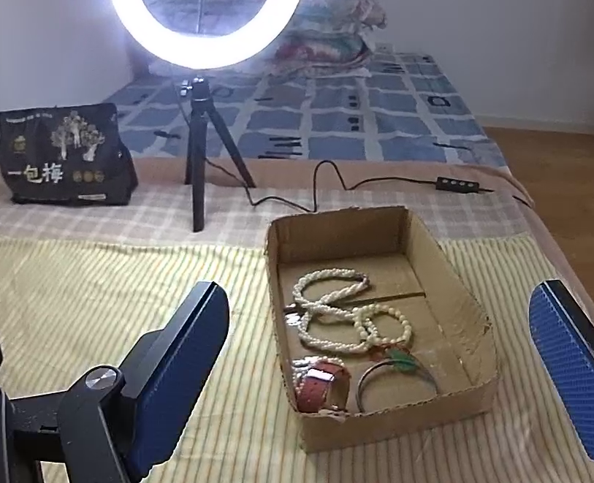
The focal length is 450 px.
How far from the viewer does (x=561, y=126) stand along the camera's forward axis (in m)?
1.700

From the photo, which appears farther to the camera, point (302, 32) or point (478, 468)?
point (302, 32)

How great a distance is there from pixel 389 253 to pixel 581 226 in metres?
0.931

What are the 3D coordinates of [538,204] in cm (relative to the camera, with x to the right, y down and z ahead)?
(74.0, -9.5, 124.3)

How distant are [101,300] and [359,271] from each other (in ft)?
0.987

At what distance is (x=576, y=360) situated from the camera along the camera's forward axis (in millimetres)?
81

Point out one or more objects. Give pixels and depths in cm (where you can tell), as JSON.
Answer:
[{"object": "reddish-brown watch strap", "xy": [323, 386], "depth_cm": 32.0}, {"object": "yellow striped cloth", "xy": [60, 286], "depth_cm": 50.0}, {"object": "shallow cardboard box", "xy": [465, 399], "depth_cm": 31.4}, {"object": "thin bangle", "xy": [396, 384]}]

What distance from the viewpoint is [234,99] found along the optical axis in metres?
1.093

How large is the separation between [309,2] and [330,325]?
3.234ft

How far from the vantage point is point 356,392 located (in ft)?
1.228

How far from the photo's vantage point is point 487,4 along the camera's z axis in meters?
1.445

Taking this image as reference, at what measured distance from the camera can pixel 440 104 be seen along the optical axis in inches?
42.78

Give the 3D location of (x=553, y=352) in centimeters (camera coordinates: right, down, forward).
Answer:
(6.0, 2.9, 9.4)

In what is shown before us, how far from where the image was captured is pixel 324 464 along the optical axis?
0.330m

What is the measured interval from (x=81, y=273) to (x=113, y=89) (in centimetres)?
89.4

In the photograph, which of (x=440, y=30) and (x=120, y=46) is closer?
(x=120, y=46)

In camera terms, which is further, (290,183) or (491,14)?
(491,14)

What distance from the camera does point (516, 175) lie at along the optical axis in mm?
1401
